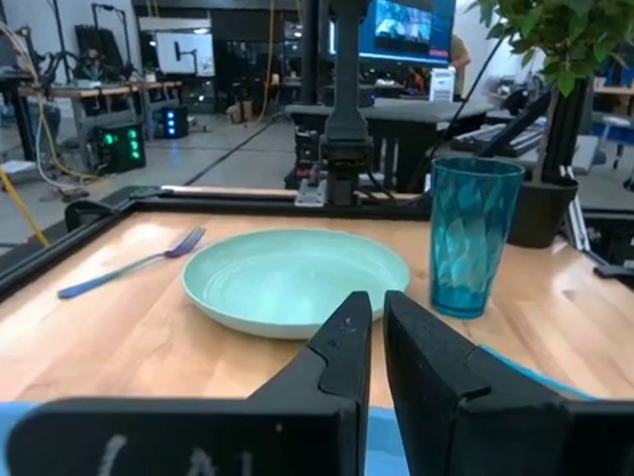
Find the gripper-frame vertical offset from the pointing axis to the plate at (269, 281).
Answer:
Move the gripper 16.3 centimetres down.
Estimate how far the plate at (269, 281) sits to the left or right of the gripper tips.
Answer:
Close to 8.7 centimetres to the left.
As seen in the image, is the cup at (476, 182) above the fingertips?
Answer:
Yep.
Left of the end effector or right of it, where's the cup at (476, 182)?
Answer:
right
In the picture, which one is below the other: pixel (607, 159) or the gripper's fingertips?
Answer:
In the picture, the gripper's fingertips are below pixel (607, 159).
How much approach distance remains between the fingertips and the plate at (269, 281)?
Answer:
36.4 centimetres along the approach axis.
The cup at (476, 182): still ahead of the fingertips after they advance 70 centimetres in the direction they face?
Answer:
nope
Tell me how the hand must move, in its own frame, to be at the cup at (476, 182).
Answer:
It's 11.9 centimetres to the right, 2.9 centimetres down and 28.9 centimetres forward.
